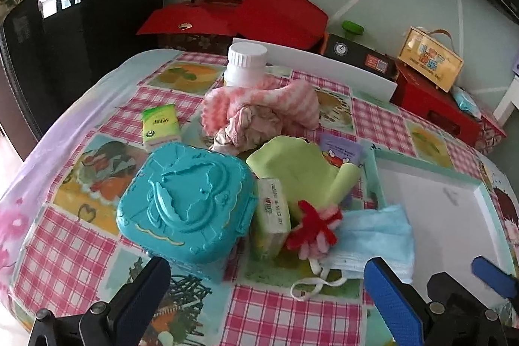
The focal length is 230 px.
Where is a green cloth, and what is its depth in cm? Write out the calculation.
Pixel: (290, 160)
Opposite edges: (276, 136), (337, 204)
Apparent size = √((337 - 276)² + (204 - 136)²) = 91 px
Real size ≈ 8.9 cm
Depth = focal length · real size / apparent size = 230 · 8.9 / 91 = 22.5 cm
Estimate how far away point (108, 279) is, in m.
0.16
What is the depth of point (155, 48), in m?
0.58
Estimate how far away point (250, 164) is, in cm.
21.5
